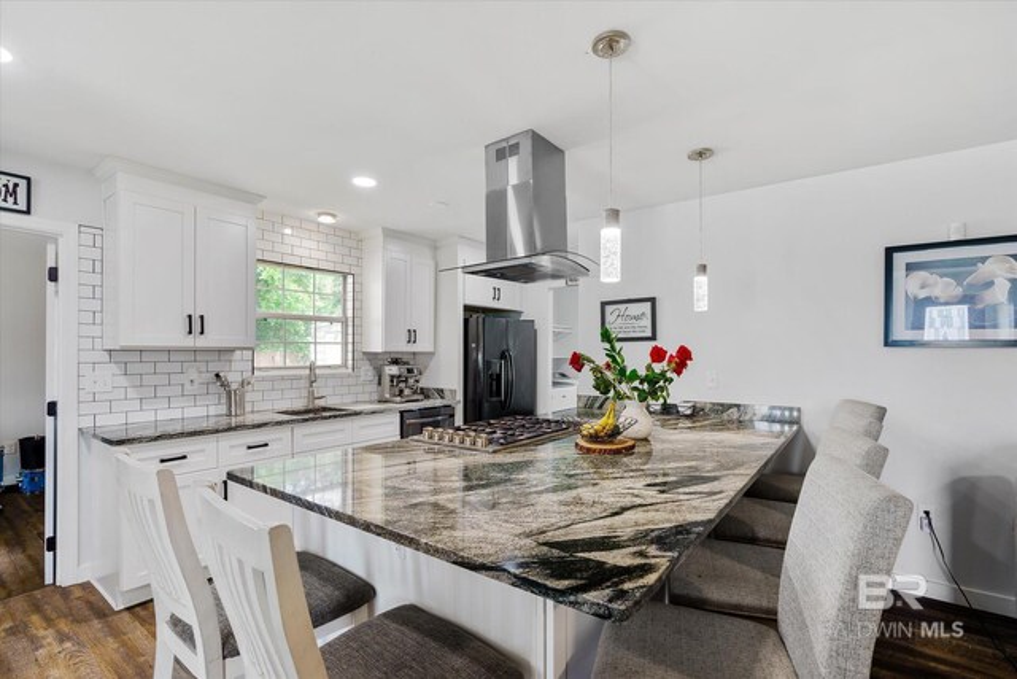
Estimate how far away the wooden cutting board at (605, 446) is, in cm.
194.1
